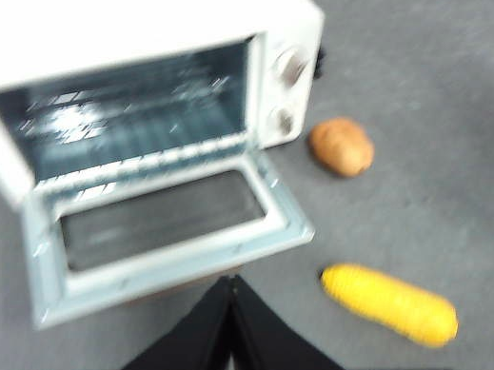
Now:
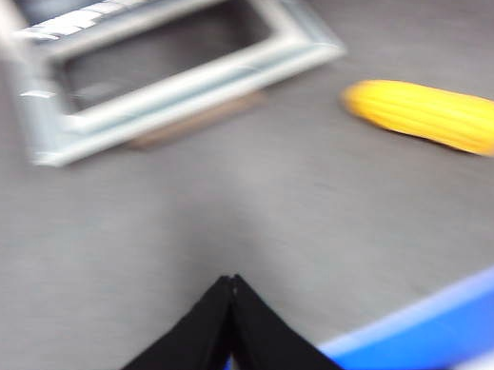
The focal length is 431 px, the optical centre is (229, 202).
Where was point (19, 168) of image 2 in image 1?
[8, 315]
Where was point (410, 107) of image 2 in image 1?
[370, 299]
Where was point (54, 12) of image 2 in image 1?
[59, 171]
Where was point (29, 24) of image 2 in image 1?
[35, 179]
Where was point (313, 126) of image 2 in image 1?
[285, 299]
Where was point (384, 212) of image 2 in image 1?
out of view
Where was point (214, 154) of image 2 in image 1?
hidden
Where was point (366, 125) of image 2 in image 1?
[332, 303]
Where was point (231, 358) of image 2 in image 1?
on the gripper
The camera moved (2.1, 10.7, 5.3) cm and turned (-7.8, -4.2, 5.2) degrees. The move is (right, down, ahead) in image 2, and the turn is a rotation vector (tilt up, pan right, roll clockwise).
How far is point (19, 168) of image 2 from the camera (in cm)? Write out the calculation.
Same point in image 1: (8, 315)
Lens distortion: small
Corrected for the turn = (8, 315) rotated by (7.8, 4.2, -5.2) degrees = (60, 268)
Shift in y = 268 - 168 = 100 px
Pixels from centre = 268 - 202 = 66 px
Depth = (focal length * move down - pixels from centre * move ahead) / shift = (431 * 10.7 - 66 * 5.3) / 100 = (4611.7 - 349.8) / 100 = 4261.9 / 100 = 42.6 cm
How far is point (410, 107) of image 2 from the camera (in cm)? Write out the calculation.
Same point in image 1: (370, 299)
Lens distortion: small
Corrected for the turn = (370, 299) rotated by (7.8, 4.2, -5.2) degrees = (408, 226)
Shift in y = 226 - 107 = 119 px
Pixels from centre = 226 - 202 = 24 px
Depth = (focal length * move down - pixels from centre * move ahead) / shift = (431 * 10.7 - 24 * 5.3) / 119 = (4611.7 - 127.2) / 119 = 4484.5 / 119 = 37.7 cm
